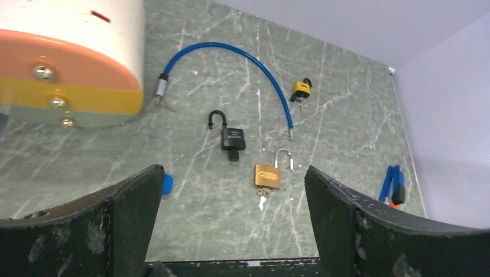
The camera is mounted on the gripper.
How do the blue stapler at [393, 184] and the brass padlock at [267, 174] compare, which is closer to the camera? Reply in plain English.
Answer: Of the two, the blue stapler at [393, 184] and the brass padlock at [267, 174], the one nearest the camera is the brass padlock.
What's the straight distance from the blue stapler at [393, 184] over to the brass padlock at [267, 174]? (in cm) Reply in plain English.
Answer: Measured in 3D, the distance from the blue stapler at [393, 184] to the brass padlock at [267, 174] is 41.6 centimetres.
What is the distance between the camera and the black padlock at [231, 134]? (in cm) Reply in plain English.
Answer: The black padlock at [231, 134] has a depth from the camera of 58.6 centimetres.
